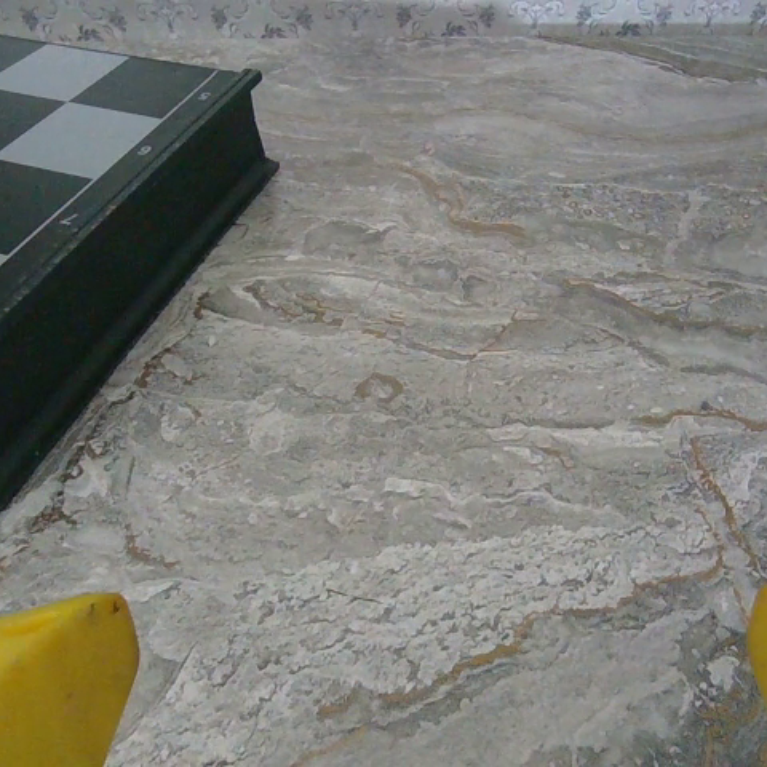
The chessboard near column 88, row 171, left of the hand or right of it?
left
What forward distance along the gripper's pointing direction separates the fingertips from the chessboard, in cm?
14.2
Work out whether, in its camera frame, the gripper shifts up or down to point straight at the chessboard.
up
